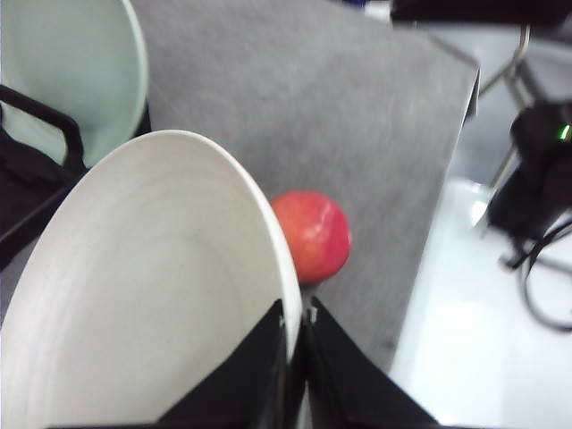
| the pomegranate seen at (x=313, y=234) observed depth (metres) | 0.322 |
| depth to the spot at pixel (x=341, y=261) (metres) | 0.340 |
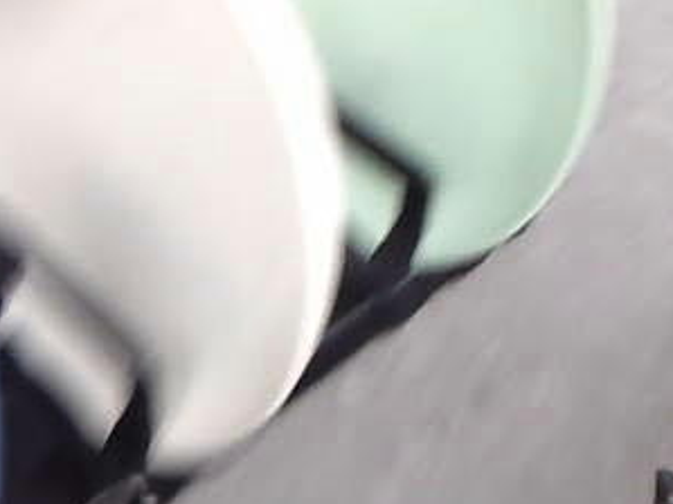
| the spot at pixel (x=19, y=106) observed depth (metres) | 0.415 |
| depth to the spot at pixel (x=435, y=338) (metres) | 0.474 |
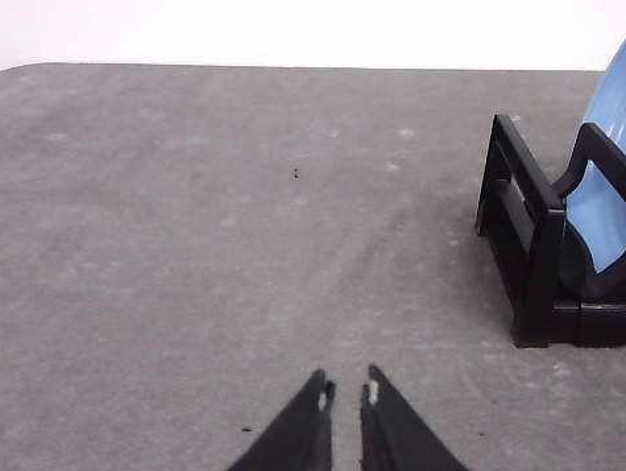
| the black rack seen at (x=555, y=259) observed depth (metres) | 0.274 |
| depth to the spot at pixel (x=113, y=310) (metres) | 0.331 |
